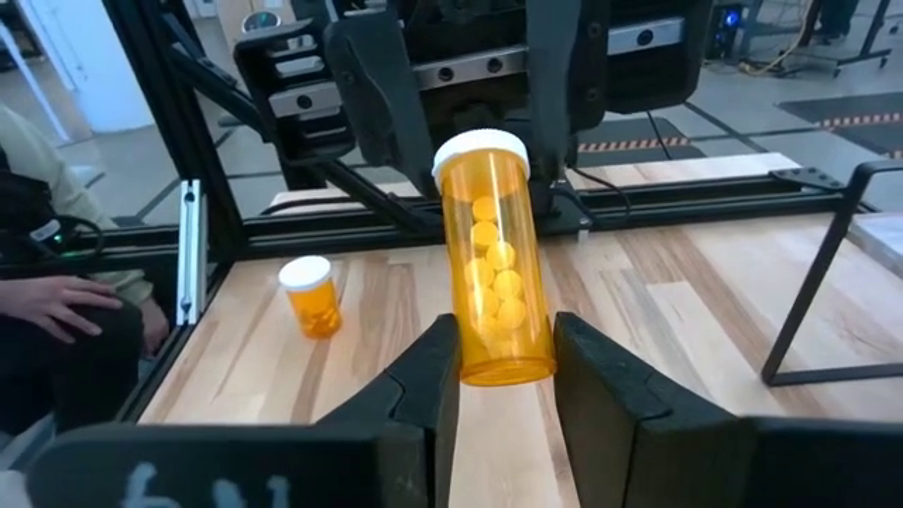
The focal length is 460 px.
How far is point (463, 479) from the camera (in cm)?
30.6
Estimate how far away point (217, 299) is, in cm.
48.8
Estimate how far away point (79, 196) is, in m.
0.597
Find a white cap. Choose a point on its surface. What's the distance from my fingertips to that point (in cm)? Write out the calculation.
Where the fingertips would meet: at (502, 333), depth ≈ 10.9 cm
White cap: at (305, 273), depth ≈ 40.3 cm
Forward = object depth - fingertip depth = 40.3 - 10.9 = 29.4 cm
Right of the fingertips ≈ -14.6 cm
Down from the fingertips ≈ -0.3 cm
Distance = √(forward² + right² + down²) = √(29.4² + (-14.6)² + (-0.3)²) = 32.8 cm
